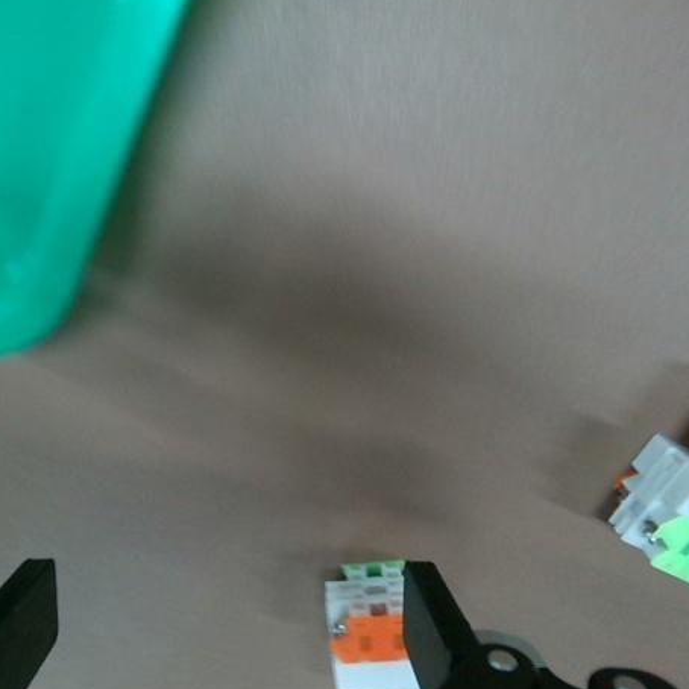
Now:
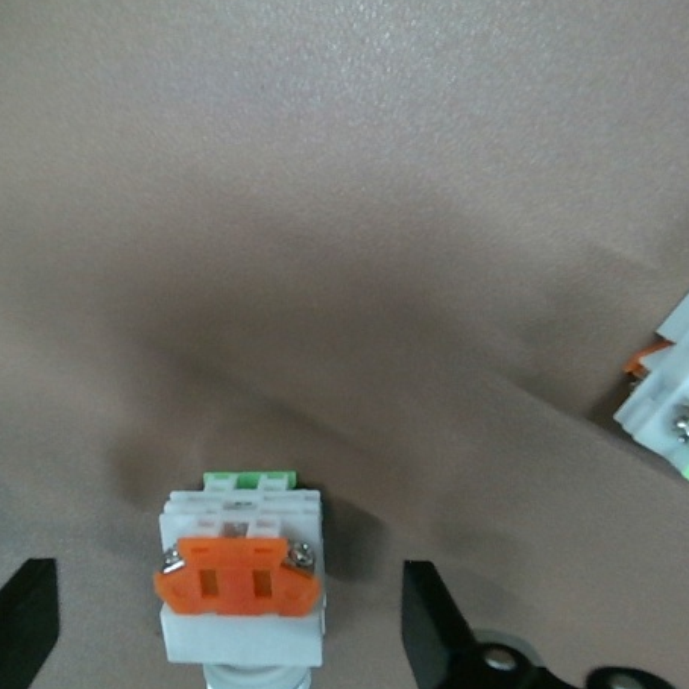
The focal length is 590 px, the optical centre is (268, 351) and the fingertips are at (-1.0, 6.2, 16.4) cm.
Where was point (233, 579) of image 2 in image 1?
[380, 640]
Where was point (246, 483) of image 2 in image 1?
[373, 571]
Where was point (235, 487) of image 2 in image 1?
[368, 576]
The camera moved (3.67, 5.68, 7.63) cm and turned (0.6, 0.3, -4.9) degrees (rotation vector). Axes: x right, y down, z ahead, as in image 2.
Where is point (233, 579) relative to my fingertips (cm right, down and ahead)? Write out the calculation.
In image 1: (380, 640)
Lens distortion: small
Without the rotation = (380, 640) rotated by (-0.6, -0.3, 4.9) degrees = (352, 656)
Parallax in x = 352 - 233 = 119 px
Pixels from centre = 352 - 268 = 84 px
Depth = (focal length * move right - pixels from centre * move ahead) / parallax = (590 * 3.67 - 84 * 7.63) / 119 = (2165.3 - 640.92) / 119 = 1524.38 / 119 = 12.8 cm
Right of the camera = (x - centre x) * depth / focal length = (233 - 268) * 12.8 / 590 = -0.8 cm
Down from the camera = (y - centre y) * depth / focal length = (579 - 351) * 12.8 / 590 = 4.9 cm
From the fingertips = (right, down, depth) - fingertips = (-0.8, 4.9, 12.8) - (-1.0, 6.2, 16.4) = (0.2, -1.3, -3.6) cm
Would the fingertips close on that exact spot? maybe
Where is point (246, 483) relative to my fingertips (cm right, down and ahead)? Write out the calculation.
In image 1: (373, 571)
Lens distortion: small
Without the rotation = (373, 571) rotated by (-0.6, -0.3, 4.9) degrees = (351, 586)
Parallax in x = 351 - 246 = 105 px
Pixels from centre = 351 - 268 = 83 px
Depth = (focal length * move right - pixels from centre * move ahead) / parallax = (590 * 3.67 - 83 * 7.63) / 105 = (2165.3 - 633.29) / 105 = 1532.01 / 105 = 14.6 cm
Right of the camera = (x - centre x) * depth / focal length = (246 - 268) * 14.6 / 590 = -0.5 cm
Down from the camera = (y - centre y) * depth / focal length = (483 - 351) * 14.6 / 590 = 3.3 cm
From the fingertips = (right, down, depth) - fingertips = (-0.5, 3.3, 14.6) - (-1.0, 6.2, 16.4) = (0.5, -2.9, -1.8) cm
Would the fingertips close on that exact spot? no
